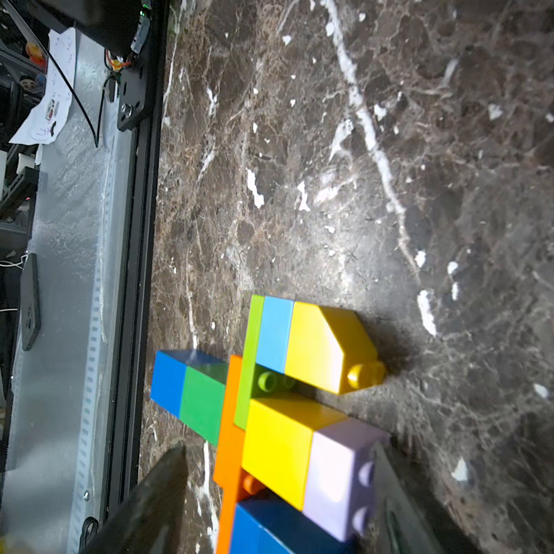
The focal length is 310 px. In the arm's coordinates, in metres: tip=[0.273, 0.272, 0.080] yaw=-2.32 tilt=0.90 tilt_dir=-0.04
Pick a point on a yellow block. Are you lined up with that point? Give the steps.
Yellow block: pixel (281, 408)
Where the gripper would land if lowered straight down: (335, 435)
Error right in the image: about -0.029 m
Error up in the image: about 0.006 m
Image right, in the arm's axes = (cos(yaw), sin(yaw)) = (cos(-2.32), sin(-2.32)) = (-0.681, -0.732)
Image up, in the arm's axes = (-sin(yaw), cos(yaw)) = (0.732, -0.681)
Move = error right * image right + error up * image up = -0.029 * (-0.681, -0.732) + 0.006 * (0.732, -0.681) = (0.024, 0.017) m
Goal = tip + move = (0.273, 0.272) + (0.024, 0.017) = (0.297, 0.289) m
Distance to move = sqrt(0.024^2 + 0.017^2) = 0.029 m
Lined up (within 0.02 m)? 0.029 >= 0.02, so no
